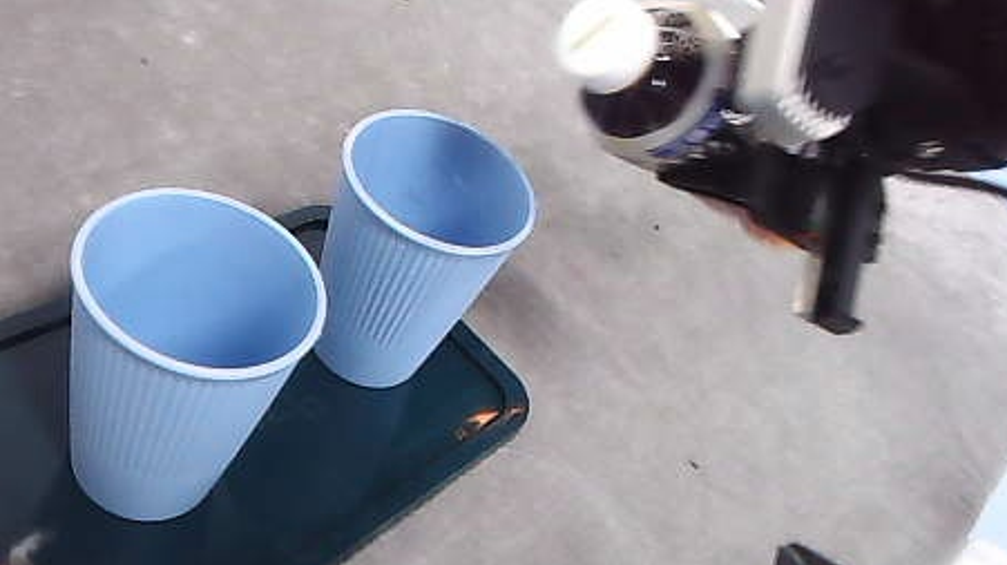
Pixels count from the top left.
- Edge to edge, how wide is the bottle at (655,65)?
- Something like 5.5 cm.
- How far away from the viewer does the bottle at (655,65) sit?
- Maybe 35.1 cm.
